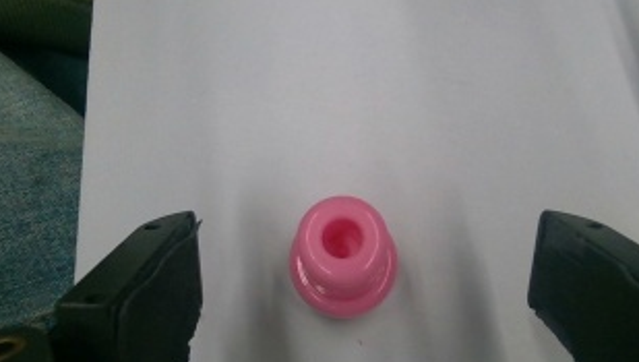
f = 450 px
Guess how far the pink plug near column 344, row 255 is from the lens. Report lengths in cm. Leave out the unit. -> 8.7
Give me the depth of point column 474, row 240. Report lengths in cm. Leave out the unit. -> 11.9
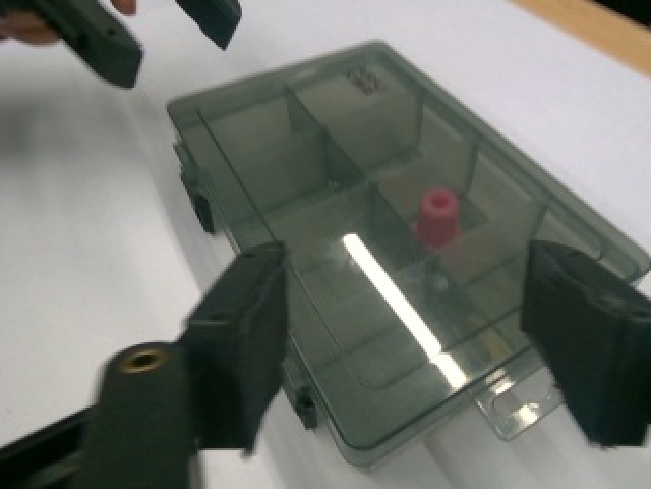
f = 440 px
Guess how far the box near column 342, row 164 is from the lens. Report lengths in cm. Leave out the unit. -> 22.4
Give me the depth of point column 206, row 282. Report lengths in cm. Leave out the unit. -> 22.6
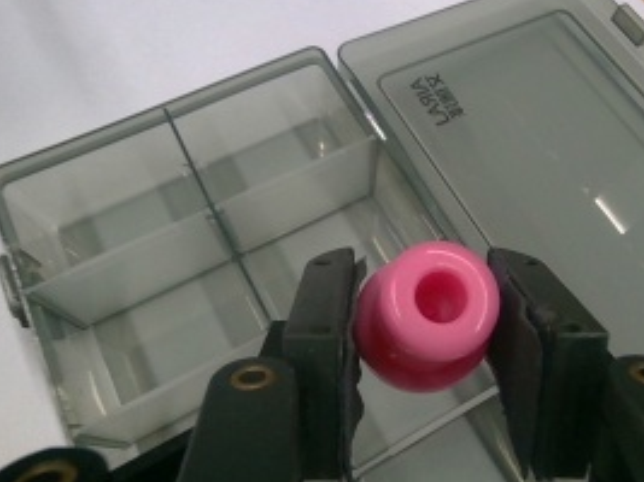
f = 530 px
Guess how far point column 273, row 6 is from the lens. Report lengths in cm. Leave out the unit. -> 27.6
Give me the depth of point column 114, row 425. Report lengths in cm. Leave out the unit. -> 16.4
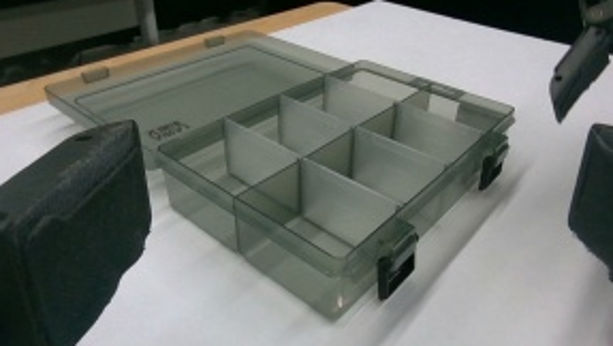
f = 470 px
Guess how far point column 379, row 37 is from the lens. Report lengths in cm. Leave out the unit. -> 55.5
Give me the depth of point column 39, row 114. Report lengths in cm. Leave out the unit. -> 36.4
